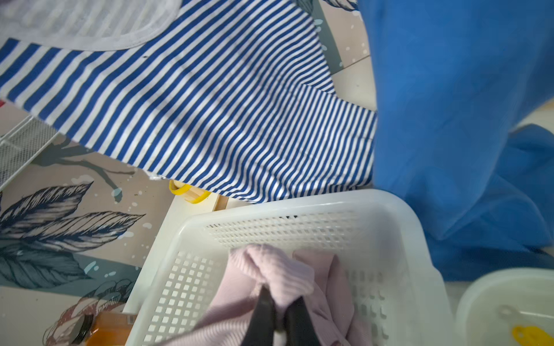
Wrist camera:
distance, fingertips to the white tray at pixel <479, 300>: 15 cm.
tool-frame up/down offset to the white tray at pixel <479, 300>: 5 cm down.
